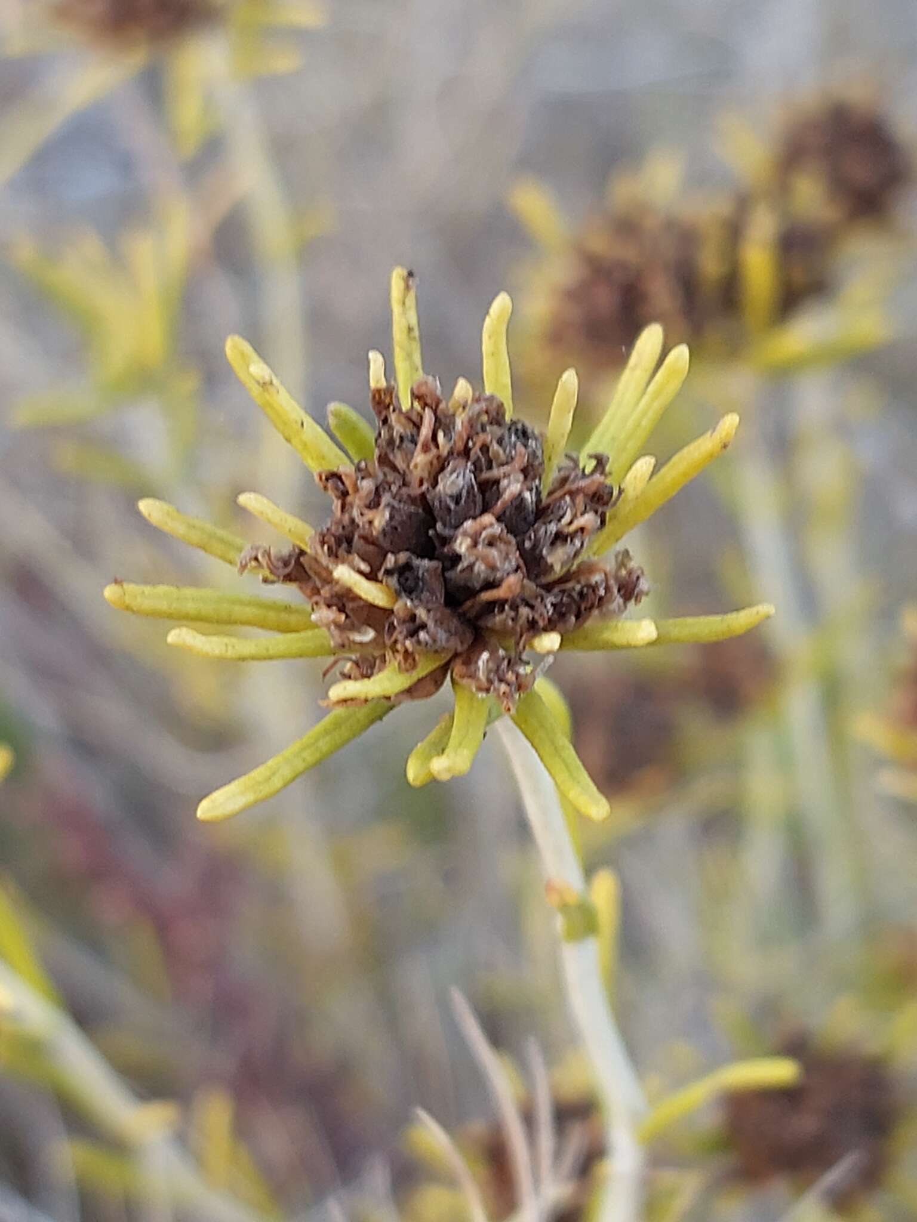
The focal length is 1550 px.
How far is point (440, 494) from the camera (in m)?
0.06
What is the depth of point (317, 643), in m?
0.06
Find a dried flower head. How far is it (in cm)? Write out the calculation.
Pixel: (448, 551)
Edge pixels: (174, 644), (736, 424)
Span in the image = sqrt((736 - 174)**2 + (644 - 424)**2) = 604 px
Physical span ~ 2.3 cm
Distance = focal length * physical span / span in the image = 1550 * 2.3 / 604 = 5.9 cm
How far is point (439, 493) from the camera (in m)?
0.06
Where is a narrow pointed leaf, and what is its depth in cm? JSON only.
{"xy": [208, 606], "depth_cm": 5.8}
